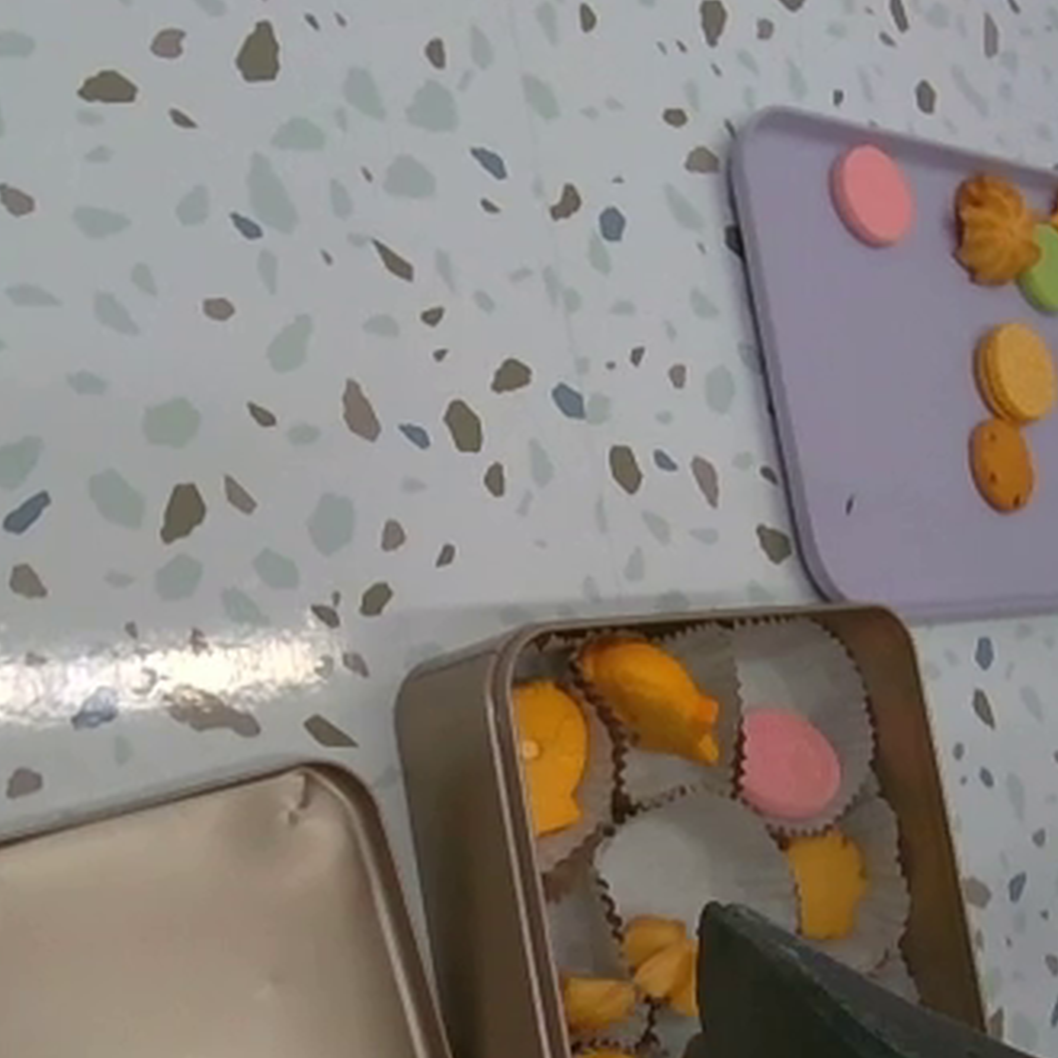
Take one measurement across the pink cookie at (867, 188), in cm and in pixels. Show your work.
Physical size ~ 4.3 cm
Opposite edges: (850, 153), (894, 242)
Apparent size = sqrt((894 - 850)**2 + (242 - 153)**2) = 99 px
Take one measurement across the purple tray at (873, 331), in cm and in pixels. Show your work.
Physical size ~ 22.4 cm
Opposite edges: (930, 145), (1017, 612)
Apparent size = sqrt((1017 - 930)**2 + (612 - 145)**2) = 475 px
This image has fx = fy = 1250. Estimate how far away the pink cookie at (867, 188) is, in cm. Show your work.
Distance from the camera = focal length * physical size / apparent size = 1250 * 4.3 / 99 = 54.3 cm
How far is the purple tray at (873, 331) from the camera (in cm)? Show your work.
Distance from the camera = focal length * physical size / apparent size = 1250 * 22.4 / 475 = 58.9 cm
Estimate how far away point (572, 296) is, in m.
0.461
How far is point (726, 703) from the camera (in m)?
0.433
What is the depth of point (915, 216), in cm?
57.3
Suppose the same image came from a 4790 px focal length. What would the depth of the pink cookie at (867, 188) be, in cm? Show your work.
Distance from the camera = focal length * physical size / apparent size = 4790 * 4.3 / 99 = 208.1 cm
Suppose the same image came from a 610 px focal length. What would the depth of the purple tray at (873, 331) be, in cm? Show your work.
Distance from the camera = focal length * physical size / apparent size = 610 * 22.4 / 475 = 28.8 cm
